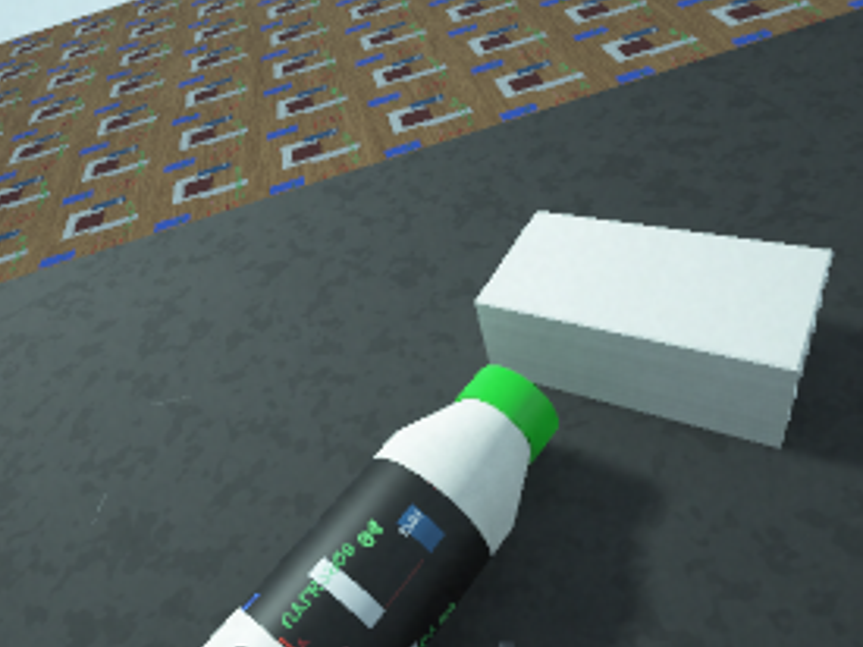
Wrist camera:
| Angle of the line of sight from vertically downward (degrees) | 48 deg |
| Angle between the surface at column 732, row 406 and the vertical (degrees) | 0 deg |
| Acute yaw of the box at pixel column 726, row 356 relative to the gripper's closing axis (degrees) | 31 deg |
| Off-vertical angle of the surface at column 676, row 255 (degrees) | 90 deg |
